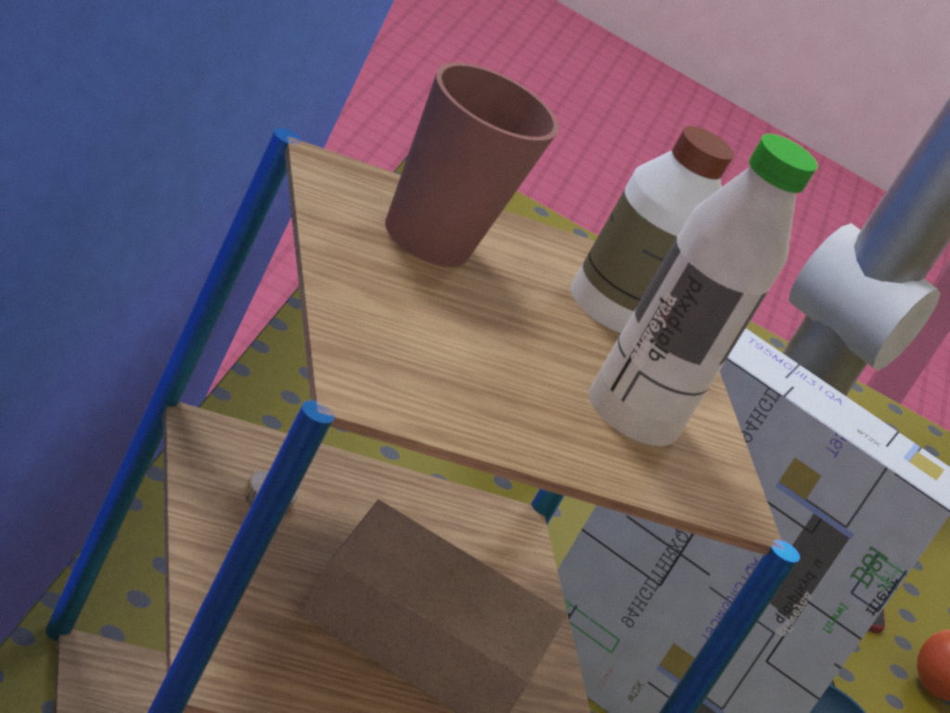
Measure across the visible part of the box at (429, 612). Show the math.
Actual span ≈ 12.2 cm
Opposite edges: (334, 554), (532, 675)
Span in pixels = √((532 − 334)² + (675 − 554)²) = 232 px
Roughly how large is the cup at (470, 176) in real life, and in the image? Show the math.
Actual span ≈ 10.5 cm
Opposite edges: (440, 264), (505, 76)
Span in pixels = √((505 − 440)² + (264 − 76)²) = 199 px
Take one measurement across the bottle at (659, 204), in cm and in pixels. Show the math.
Actual span ≈ 11.6 cm
Opposite edges: (586, 312), (709, 132)
Span in pixels = √((709 − 586)² + (312 − 132)²) = 218 px
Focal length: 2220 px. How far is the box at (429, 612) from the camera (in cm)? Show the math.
Depth = focal length × actual span / span in pixels = 2220 × 12.2 / 232 = 116.7 cm
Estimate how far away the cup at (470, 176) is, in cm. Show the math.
Depth = focal length × actual span / span in pixels = 2220 × 10.5 / 199 = 117.1 cm
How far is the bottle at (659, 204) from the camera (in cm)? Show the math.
Depth = focal length × actual span / span in pixels = 2220 × 11.6 / 218 = 118.1 cm
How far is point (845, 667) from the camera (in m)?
1.758
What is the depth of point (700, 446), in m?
1.132
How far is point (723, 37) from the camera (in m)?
4.825
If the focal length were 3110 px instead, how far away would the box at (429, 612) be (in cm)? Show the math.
Depth = focal length × actual span / span in pixels = 3110 × 12.2 / 232 = 163.5 cm
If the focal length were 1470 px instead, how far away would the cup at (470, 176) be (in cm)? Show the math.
Depth = focal length × actual span / span in pixels = 1470 × 10.5 / 199 = 77.6 cm
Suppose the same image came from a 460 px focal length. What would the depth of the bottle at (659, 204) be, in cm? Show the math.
Depth = focal length × actual span / span in pixels = 460 × 11.6 / 218 = 24.5 cm
